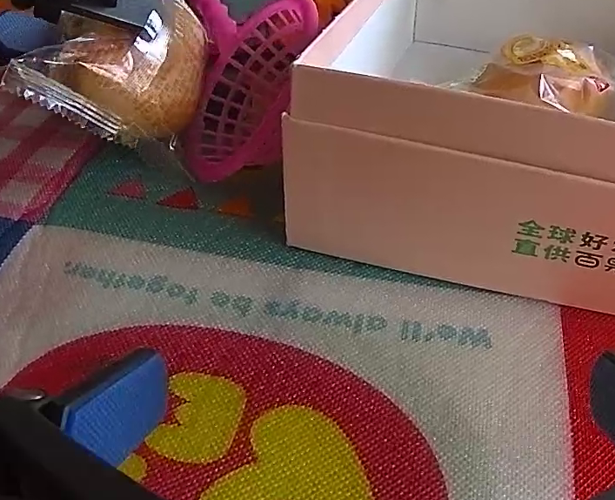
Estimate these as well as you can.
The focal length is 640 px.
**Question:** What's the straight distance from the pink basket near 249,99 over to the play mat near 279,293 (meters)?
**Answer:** ~0.088 meters.

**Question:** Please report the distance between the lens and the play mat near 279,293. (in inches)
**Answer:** ~8.3 inches.

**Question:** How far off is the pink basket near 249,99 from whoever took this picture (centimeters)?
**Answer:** ~25.5 centimeters.

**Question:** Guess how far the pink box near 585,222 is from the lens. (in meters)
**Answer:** ~0.179 meters.

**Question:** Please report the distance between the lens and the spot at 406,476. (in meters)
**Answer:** ~0.158 meters.

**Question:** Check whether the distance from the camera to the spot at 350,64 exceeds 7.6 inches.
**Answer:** Yes.

